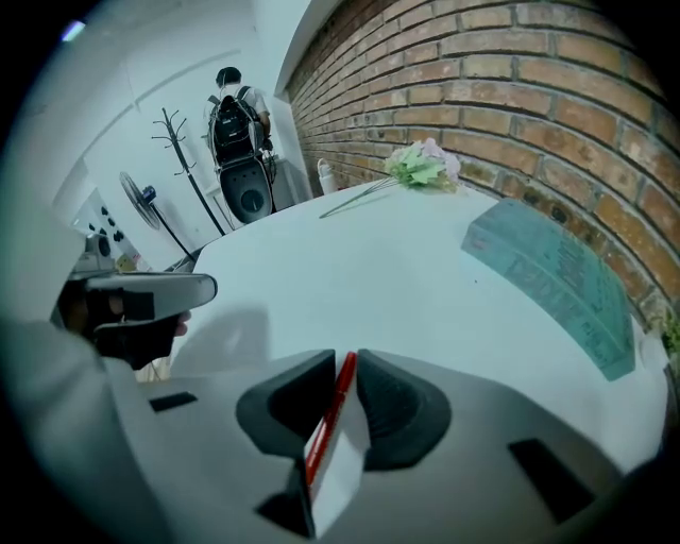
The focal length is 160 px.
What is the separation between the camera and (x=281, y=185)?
1571mm

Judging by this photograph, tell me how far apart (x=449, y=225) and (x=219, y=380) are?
340mm

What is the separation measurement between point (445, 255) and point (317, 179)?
5.224 feet

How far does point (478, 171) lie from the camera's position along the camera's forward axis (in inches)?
10.22

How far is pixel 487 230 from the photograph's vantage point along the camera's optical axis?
0.135 metres

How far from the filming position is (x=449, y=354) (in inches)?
3.92

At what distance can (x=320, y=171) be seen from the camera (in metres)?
0.775

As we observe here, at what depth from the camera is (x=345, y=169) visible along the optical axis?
0.832 m

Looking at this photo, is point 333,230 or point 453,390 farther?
point 333,230

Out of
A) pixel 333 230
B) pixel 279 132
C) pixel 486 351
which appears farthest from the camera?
pixel 279 132

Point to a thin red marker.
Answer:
(329,415)

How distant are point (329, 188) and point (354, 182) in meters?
0.141

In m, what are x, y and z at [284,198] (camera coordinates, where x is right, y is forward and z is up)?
(-0.719, 1.703, 0.853)

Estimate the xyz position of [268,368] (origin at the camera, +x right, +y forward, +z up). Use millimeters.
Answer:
(-67, 117, -84)

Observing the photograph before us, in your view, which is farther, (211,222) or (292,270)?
(211,222)

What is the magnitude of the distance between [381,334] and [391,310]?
0.90 inches

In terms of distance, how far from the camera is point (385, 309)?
0.442ft

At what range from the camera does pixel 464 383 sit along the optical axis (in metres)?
0.099
